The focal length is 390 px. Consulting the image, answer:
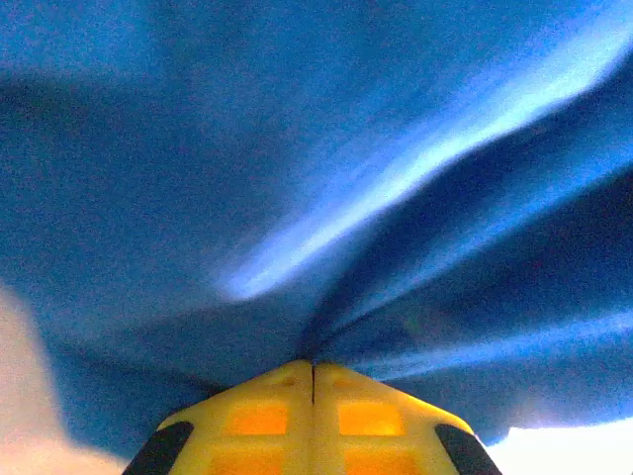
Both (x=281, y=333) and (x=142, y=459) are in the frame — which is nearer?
(x=142, y=459)

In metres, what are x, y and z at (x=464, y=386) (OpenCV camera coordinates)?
(0.045, 0.043, 0.114)

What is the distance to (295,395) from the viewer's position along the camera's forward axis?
0.074 metres

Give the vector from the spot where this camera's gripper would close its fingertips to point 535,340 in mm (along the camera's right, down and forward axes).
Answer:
(65, -5, 19)

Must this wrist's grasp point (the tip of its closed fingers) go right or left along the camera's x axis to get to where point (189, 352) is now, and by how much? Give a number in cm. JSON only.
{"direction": "left", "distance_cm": 2.6}

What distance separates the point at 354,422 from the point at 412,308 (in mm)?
38

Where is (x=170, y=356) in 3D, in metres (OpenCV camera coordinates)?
(-0.029, 0.024, 0.080)

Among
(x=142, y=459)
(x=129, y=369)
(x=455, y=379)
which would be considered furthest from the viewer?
(x=455, y=379)

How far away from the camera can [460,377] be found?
112mm

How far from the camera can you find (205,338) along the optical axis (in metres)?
0.082

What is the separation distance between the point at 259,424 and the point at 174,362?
0.022m

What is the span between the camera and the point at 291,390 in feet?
0.250

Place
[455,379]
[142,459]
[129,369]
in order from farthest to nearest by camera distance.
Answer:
[455,379] → [129,369] → [142,459]

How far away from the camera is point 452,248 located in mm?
97

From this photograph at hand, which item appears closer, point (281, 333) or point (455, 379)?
point (281, 333)

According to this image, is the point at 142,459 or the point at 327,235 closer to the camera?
the point at 142,459

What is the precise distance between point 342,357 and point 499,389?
0.188 feet

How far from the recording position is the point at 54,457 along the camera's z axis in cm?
7.1

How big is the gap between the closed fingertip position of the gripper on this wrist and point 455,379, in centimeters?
4.5

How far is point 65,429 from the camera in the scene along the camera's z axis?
72 mm

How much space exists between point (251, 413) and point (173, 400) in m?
0.020

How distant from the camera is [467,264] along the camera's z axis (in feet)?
0.330

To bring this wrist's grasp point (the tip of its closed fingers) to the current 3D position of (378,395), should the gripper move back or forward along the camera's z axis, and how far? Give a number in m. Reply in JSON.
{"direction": "back", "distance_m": 0.020}

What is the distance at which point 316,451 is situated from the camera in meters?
0.057

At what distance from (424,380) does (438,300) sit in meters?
0.024

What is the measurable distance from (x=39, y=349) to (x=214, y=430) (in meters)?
0.035

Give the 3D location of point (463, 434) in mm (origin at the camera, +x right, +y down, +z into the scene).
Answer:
(24, 31, 61)
